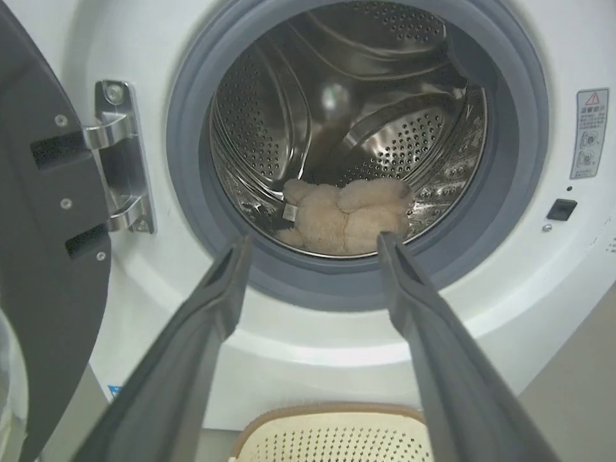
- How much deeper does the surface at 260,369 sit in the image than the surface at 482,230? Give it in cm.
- 10.2 cm
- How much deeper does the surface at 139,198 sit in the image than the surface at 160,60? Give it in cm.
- 5.9 cm
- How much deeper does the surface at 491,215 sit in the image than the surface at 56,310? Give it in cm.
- 6.2 cm
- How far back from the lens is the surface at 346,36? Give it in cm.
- 53.8 cm
